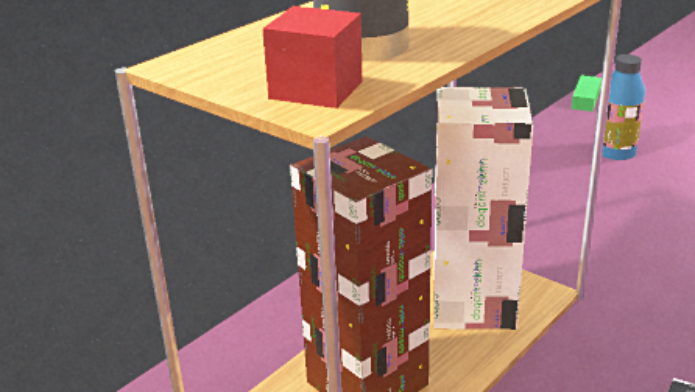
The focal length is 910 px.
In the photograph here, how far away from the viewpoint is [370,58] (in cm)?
55.4

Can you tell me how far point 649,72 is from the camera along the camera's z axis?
132.5cm

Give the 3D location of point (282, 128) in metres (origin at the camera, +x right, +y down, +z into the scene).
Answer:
(-0.033, -0.035, 0.478)

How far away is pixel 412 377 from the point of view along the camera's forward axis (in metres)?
0.713

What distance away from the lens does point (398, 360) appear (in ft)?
2.271

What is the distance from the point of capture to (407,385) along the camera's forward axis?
2.339 ft

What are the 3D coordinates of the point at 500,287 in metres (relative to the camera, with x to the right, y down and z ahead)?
(0.132, 0.078, 0.770)

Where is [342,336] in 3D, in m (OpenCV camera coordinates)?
(-0.004, 0.105, 0.672)

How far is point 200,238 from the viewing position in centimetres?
215.0

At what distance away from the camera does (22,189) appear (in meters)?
2.388

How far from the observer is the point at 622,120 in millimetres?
1056

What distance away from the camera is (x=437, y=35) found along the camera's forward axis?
0.594m
